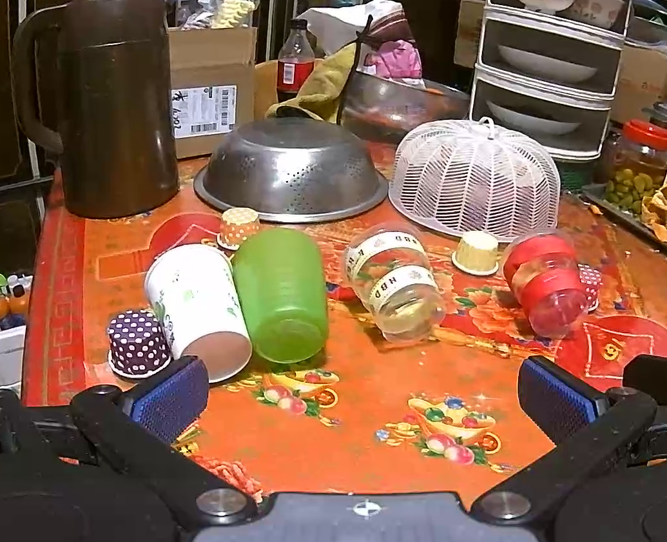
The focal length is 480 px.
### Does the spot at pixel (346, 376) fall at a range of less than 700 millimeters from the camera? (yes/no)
yes

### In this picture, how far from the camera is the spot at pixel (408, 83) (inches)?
30.4 inches

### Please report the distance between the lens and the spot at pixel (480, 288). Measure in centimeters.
46.0 centimeters

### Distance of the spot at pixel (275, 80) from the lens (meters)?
0.777 meters

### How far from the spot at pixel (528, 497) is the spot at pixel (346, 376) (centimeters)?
29.4 centimeters

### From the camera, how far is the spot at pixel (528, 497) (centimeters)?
6.1 centimeters

